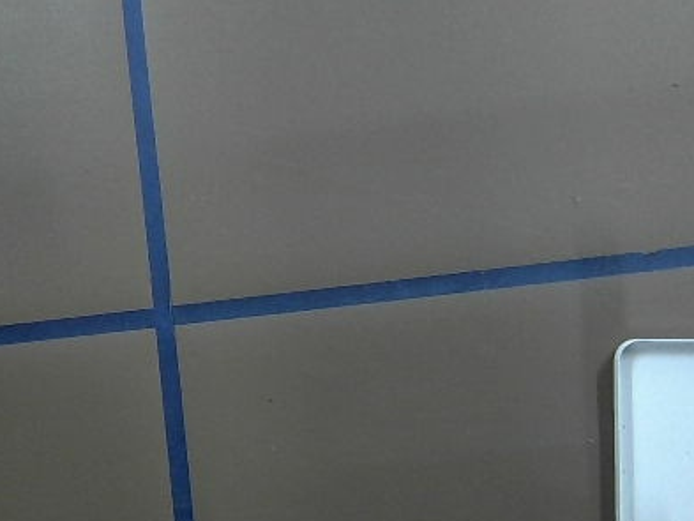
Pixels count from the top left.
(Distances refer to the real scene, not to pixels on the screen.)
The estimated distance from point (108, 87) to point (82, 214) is 2.6 inches.
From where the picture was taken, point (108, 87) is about 16.4 inches away.
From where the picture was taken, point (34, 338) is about 16.3 inches away.
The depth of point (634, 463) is 15.3 inches.
